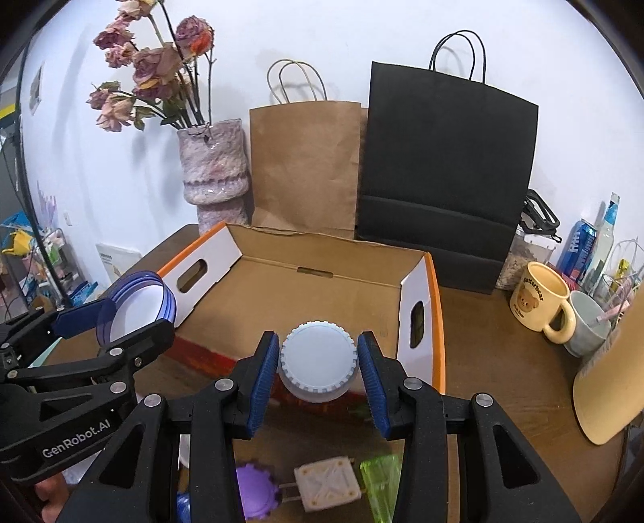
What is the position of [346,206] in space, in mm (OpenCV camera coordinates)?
(46, -108, 389)

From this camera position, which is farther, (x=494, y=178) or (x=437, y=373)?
(x=494, y=178)

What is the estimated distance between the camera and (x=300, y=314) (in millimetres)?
316

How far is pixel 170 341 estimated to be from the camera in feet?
0.406

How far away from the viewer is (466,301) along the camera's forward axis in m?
0.339

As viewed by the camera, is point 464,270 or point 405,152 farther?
point 464,270

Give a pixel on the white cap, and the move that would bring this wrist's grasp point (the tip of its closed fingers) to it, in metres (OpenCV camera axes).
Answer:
(318, 362), offset (-0.001, 0.004, -0.024)

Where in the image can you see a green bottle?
(382, 482)

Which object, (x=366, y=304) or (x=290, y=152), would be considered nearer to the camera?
(x=366, y=304)

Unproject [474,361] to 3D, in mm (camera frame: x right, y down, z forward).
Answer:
(193, 110, 247)

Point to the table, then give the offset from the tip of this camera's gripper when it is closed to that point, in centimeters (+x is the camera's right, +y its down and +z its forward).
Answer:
(502, 362), offset (23.8, 8.0, 11.0)

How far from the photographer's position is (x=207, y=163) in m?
0.355

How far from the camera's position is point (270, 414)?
20.4 cm

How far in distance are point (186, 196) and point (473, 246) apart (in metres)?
0.499

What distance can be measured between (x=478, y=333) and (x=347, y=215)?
27.4 centimetres

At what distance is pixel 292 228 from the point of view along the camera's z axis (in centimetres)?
43.5

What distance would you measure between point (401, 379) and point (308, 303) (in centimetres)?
26.1

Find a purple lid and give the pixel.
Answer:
(254, 495)

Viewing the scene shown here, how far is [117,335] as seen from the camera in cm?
12.7

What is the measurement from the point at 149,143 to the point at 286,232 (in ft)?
1.657

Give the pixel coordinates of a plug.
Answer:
(325, 486)

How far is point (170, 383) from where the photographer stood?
0.719 ft
